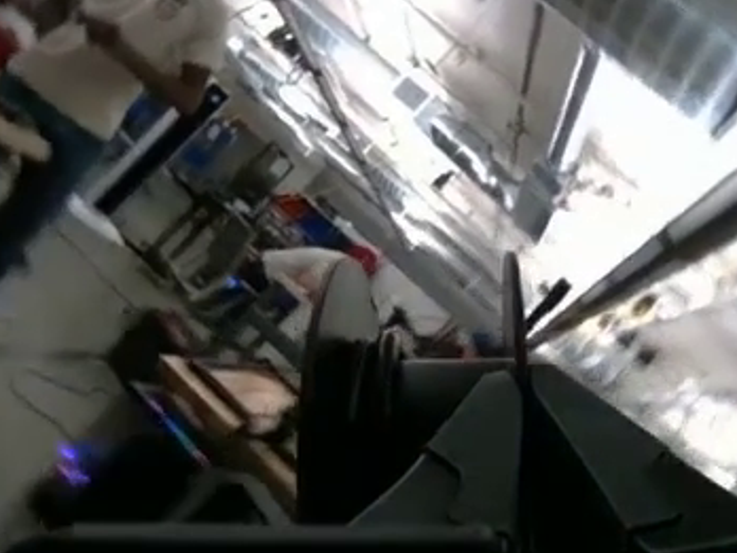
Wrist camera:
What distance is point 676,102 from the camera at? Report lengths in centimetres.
271 cm
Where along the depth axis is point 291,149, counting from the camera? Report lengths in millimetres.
6066 mm
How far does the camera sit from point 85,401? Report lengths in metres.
3.63 m
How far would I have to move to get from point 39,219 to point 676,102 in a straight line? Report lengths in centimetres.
249 cm
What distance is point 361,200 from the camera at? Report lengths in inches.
235 in
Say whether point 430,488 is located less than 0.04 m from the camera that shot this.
No
